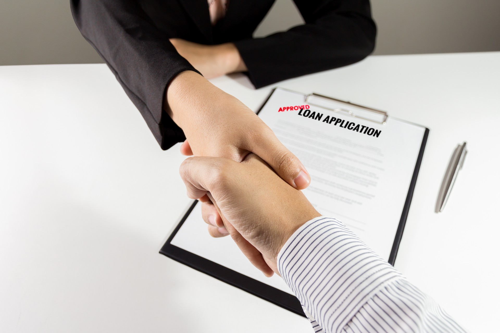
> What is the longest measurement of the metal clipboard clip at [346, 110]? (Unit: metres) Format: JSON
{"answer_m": 0.121}
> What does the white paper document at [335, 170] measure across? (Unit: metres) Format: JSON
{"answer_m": 0.244}
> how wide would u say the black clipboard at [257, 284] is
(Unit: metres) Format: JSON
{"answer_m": 0.234}
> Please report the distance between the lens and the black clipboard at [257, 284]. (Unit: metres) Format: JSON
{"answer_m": 0.396}
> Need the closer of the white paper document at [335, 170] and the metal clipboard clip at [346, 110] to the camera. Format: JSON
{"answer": "white paper document"}
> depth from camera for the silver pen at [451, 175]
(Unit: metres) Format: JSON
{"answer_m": 0.491}
